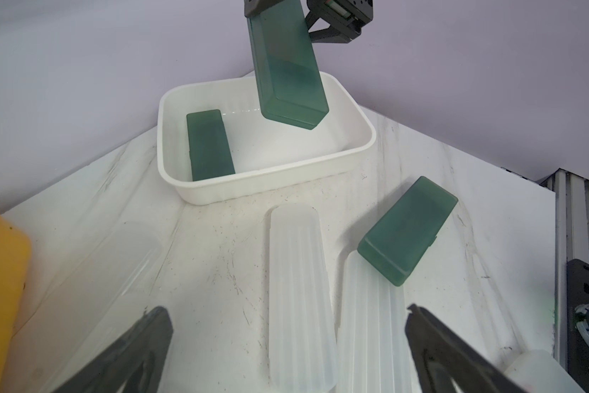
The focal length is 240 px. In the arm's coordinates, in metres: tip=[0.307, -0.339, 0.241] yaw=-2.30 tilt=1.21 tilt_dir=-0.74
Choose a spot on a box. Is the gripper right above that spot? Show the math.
Box: at (264, 187)
Going straight down, the gripper lands at: (286, 381)
Offset right in the picture ≈ -0.041 m
Offset up in the picture ≈ 0.238 m
Picture right, in the arm's axes = (cos(yaw), sin(yaw)) = (cos(-2.30), sin(-2.30)) = (-0.666, -0.746)
Picture up, in the arm's axes = (-sin(yaw), cos(yaw)) = (0.746, -0.666)
Move = offset right * picture right + offset up * picture up = -0.041 * (-0.666, -0.746) + 0.238 * (0.746, -0.666) = (0.205, -0.128) m
Target = tip + move = (0.307, -0.339) + (0.205, -0.128) = (0.512, -0.467) m
Length of the move = sqrt(0.205^2 + (-0.128)^2) = 0.242 m
Lined up (within 0.02 m)? 0.242 >= 0.02, so no
